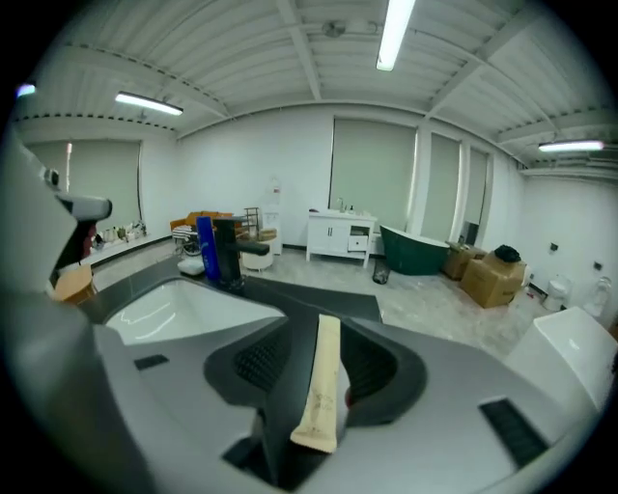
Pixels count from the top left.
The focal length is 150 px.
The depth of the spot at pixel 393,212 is 252.8 centimetres.
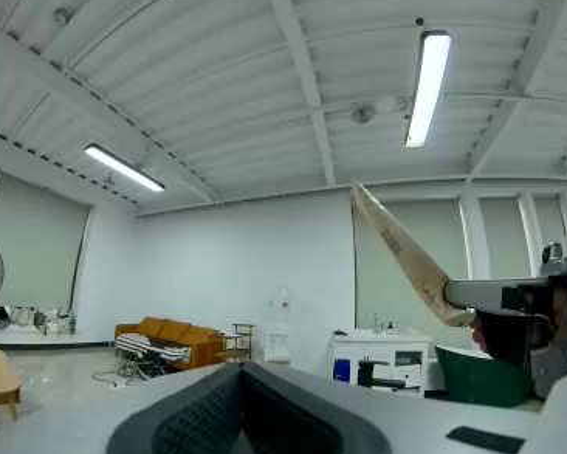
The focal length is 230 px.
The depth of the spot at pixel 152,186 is 286.1 centimetres.
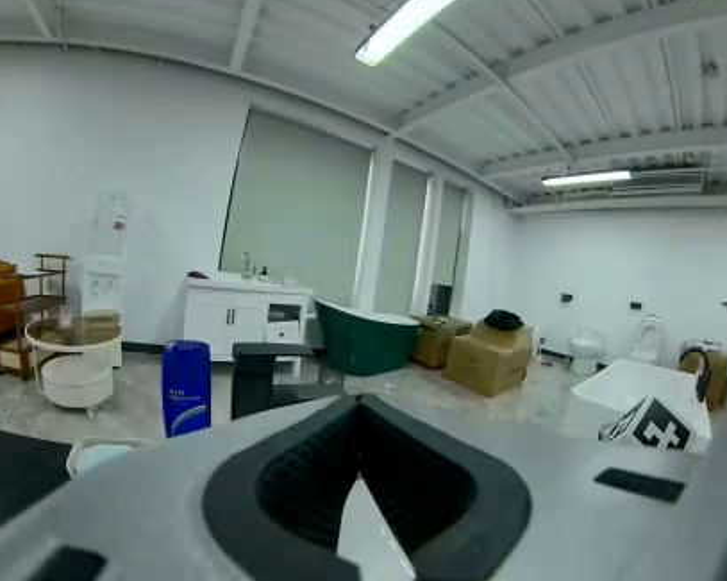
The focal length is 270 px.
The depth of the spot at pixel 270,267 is 272.4 centimetres.
